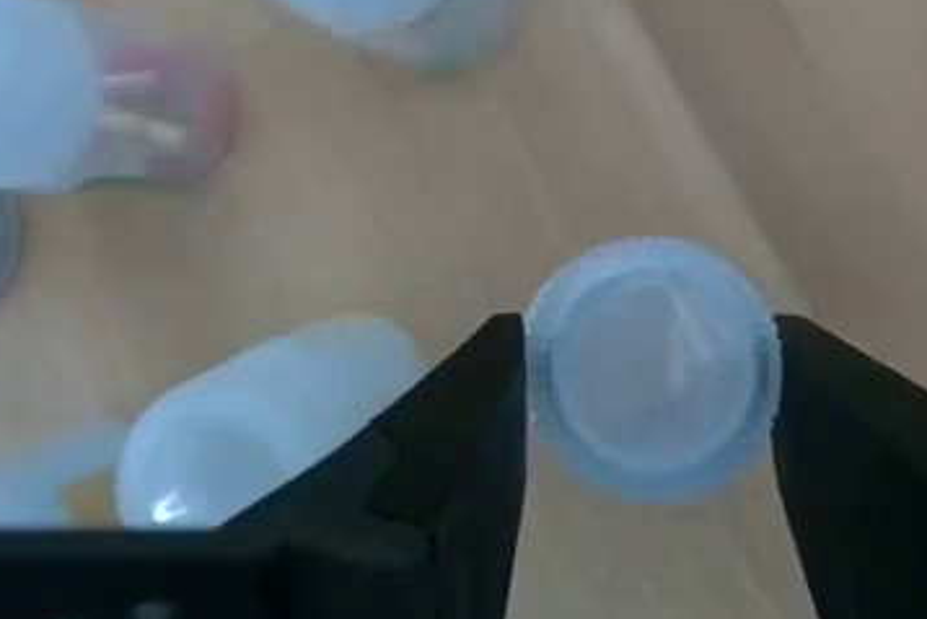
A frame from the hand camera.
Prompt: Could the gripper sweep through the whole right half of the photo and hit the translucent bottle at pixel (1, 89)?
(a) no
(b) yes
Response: (a)

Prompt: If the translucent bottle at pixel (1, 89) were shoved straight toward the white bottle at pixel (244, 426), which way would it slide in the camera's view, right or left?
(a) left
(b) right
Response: (b)

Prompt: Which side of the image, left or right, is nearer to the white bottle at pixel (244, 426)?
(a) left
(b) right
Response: (a)

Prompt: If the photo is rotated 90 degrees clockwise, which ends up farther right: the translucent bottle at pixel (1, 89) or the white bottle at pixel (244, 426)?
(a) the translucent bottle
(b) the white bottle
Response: (a)

